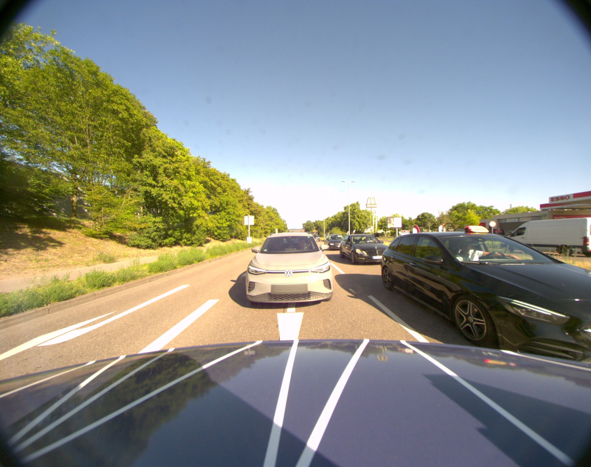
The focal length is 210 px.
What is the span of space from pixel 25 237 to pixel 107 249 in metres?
3.13

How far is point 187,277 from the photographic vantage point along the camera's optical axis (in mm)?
8919

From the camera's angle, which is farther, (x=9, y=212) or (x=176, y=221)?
(x=176, y=221)

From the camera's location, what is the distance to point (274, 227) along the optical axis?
7657 centimetres

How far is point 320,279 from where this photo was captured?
4220 millimetres

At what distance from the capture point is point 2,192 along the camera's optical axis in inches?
392

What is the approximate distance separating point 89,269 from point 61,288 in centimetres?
528

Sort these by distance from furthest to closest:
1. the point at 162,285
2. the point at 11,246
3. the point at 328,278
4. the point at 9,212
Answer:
the point at 9,212, the point at 11,246, the point at 162,285, the point at 328,278

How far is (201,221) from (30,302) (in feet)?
54.1

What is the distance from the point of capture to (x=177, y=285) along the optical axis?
24.4 ft

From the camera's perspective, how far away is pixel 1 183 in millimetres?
9530

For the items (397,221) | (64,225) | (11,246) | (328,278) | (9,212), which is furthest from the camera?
(397,221)

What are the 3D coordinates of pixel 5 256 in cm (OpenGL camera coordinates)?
(-1160, -81, -828)

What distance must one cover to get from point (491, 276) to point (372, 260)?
6.55 meters

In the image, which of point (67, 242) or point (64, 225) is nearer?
point (67, 242)

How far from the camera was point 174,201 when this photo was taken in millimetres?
16727

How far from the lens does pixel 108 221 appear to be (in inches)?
551

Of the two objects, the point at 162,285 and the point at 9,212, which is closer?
the point at 162,285

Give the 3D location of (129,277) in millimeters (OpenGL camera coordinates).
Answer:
(-5494, -1355, -6816)

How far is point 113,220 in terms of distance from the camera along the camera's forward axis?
1324 centimetres

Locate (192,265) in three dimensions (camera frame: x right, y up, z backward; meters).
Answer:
(-5.51, -1.56, -11.02)

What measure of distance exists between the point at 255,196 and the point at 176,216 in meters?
31.2

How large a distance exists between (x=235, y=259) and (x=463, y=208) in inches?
3003
